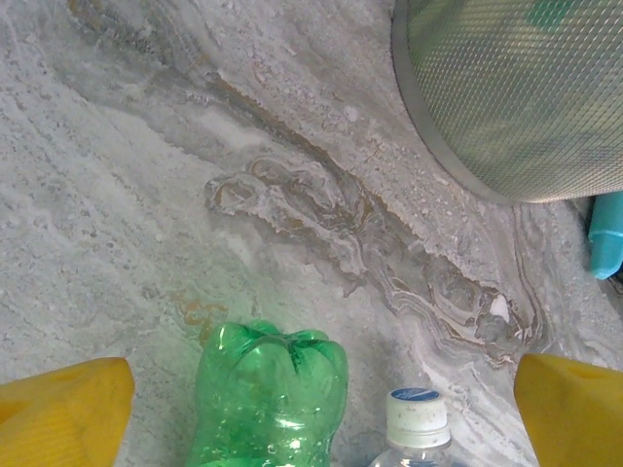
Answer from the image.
Can you tell which is nearer the fingertips, the green bottle or the blue label?

Go with the green bottle.

